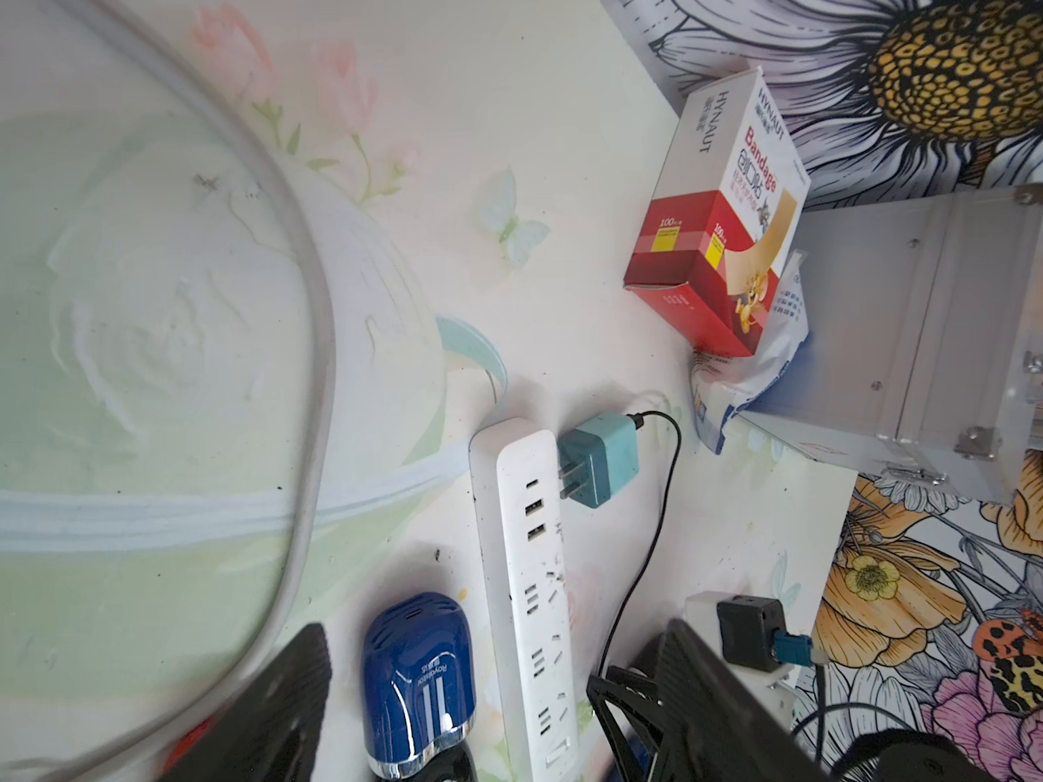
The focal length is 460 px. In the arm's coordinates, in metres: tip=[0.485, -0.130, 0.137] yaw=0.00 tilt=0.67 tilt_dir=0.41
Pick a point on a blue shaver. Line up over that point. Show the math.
Blue shaver: pixel (421, 675)
Spot straight below the gripper: (327, 464)
Gap right in the picture ≈ 0.024 m
Gap up in the picture ≈ -0.090 m
Picture right, in the arm's axes = (cos(yaw), sin(yaw)) = (cos(0.00), sin(0.00)) = (1.000, 0.000)
Picture up, in the arm's axes = (-sin(yaw), cos(yaw)) = (0.000, 1.000)
Move = gap right × picture right + gap up × picture up = 0.024 × (1.000, 0.000) + (-0.090) × (0.000, 1.000) = (0.024, -0.090) m
Target = tip + move = (0.485, -0.130) + (0.024, -0.090) = (0.509, -0.220) m
Length of the move = √(0.024² + (-0.090)²) = 0.093 m
Lined up already (within 0.02 m)? 0.093 ≥ 0.02, so no
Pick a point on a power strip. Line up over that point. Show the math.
Power strip: pixel (525, 564)
Spot straight below the gripper: (327, 464)
Gap right in the picture ≈ 0.090 m
Gap up in the picture ≈ -0.066 m
Picture right, in the arm's axes = (cos(yaw), sin(yaw)) = (cos(0.00), sin(0.00)) = (1.000, 0.000)
Picture up, in the arm's axes = (-sin(yaw), cos(yaw)) = (0.000, 1.000)
Move = gap right × picture right + gap up × picture up = 0.090 × (1.000, 0.000) + (-0.066) × (0.000, 1.000) = (0.090, -0.066) m
Target = tip + move = (0.485, -0.130) + (0.090, -0.066) = (0.575, -0.196) m
Length of the move = √(0.090² + (-0.066)²) = 0.112 m
Lined up already (within 0.02 m)? 0.112 ≥ 0.02, so no
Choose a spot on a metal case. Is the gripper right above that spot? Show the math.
Metal case: pixel (918, 338)
Spot straight below the gripper: (327, 464)
Gap right in the picture ≈ 0.339 m
Gap up in the picture ≈ 0.037 m
Picture right, in the arm's axes = (cos(yaw), sin(yaw)) = (cos(0.00), sin(0.00)) = (1.000, 0.000)
Picture up, in the arm's axes = (-sin(yaw), cos(yaw)) = (0.000, 1.000)
Move = gap right × picture right + gap up × picture up = 0.339 × (1.000, 0.000) + 0.037 × (0.000, 1.000) = (0.339, 0.037) m
Target = tip + move = (0.485, -0.130) + (0.339, 0.037) = (0.824, -0.093) m
Length of the move = √(0.339² + 0.037²) = 0.341 m
Lined up (within 0.02 m)? 0.341 ≥ 0.02, so no
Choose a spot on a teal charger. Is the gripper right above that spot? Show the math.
Teal charger: pixel (598, 459)
Spot straight below the gripper: (327, 464)
Gap right in the picture ≈ 0.145 m
Gap up in the picture ≈ -0.023 m
Picture right, in the arm's axes = (cos(yaw), sin(yaw)) = (cos(0.00), sin(0.00)) = (1.000, 0.000)
Picture up, in the arm's axes = (-sin(yaw), cos(yaw)) = (0.000, 1.000)
Move = gap right × picture right + gap up × picture up = 0.145 × (1.000, 0.000) + (-0.023) × (0.000, 1.000) = (0.145, -0.023) m
Target = tip + move = (0.485, -0.130) + (0.145, -0.023) = (0.630, -0.153) m
Length of the move = √(0.145² + (-0.023)²) = 0.147 m
Lined up (within 0.02 m)? 0.147 ≥ 0.02, so no
